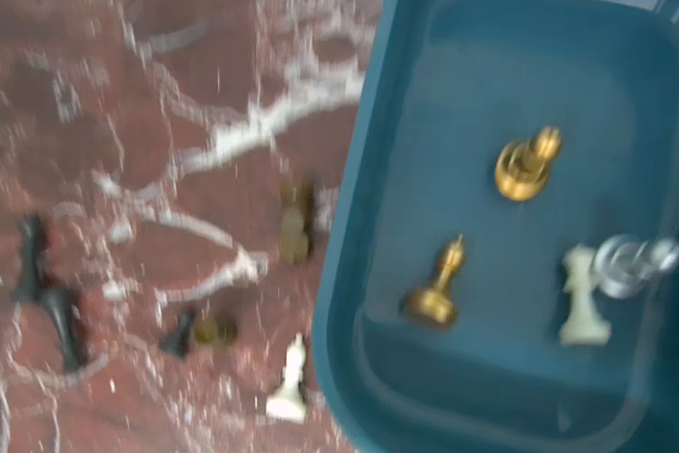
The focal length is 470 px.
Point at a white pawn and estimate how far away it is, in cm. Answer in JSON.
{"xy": [583, 328], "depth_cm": 20.9}
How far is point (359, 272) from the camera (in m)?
0.230
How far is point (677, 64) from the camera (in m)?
0.227
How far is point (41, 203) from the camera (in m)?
0.266
